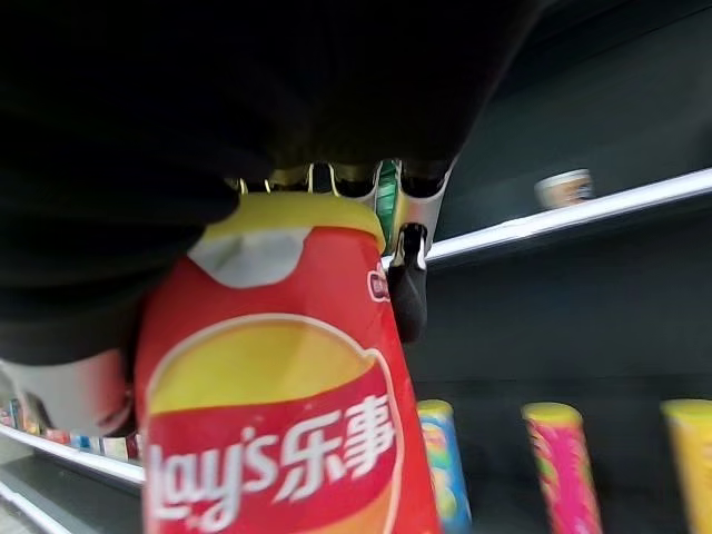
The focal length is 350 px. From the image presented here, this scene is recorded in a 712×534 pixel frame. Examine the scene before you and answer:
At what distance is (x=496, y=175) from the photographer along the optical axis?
0.690 metres

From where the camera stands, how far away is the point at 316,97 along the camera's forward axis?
0.064 meters

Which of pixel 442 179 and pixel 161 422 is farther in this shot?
pixel 442 179

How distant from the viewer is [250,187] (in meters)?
0.083

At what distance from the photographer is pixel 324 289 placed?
7.7 cm

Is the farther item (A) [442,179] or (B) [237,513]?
(A) [442,179]

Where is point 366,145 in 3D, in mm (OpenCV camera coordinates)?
(6, -32, 81)

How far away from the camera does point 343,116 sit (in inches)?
2.83

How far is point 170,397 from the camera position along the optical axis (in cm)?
6.9

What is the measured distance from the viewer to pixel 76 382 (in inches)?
2.78

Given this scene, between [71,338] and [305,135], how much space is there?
5.8cm

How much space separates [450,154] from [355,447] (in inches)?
2.80

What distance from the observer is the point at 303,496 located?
67mm

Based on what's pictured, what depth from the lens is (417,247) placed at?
13.1cm

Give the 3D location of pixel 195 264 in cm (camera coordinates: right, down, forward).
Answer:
(-3.0, -0.4, 7.3)

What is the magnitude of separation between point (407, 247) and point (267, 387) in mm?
81

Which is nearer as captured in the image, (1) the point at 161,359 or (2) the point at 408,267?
(1) the point at 161,359

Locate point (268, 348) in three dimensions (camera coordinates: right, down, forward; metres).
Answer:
(-0.014, 0.013, 0.071)

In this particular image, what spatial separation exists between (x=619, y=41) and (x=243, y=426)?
81.9 centimetres

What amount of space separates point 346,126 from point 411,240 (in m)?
0.063
